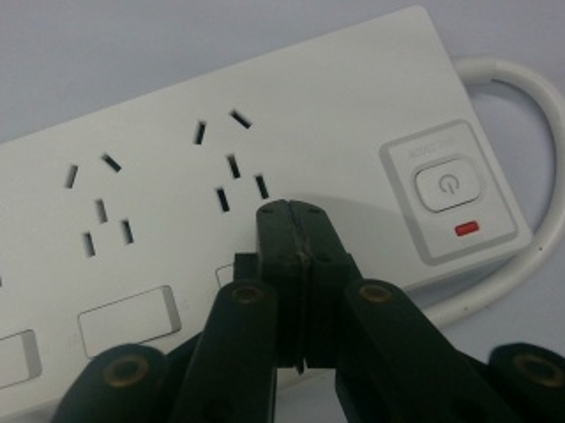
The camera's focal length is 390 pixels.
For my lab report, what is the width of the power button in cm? 1.2 cm
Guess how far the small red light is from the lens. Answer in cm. 10.9 cm or so.
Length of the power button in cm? It measures roughly 1.8 cm.
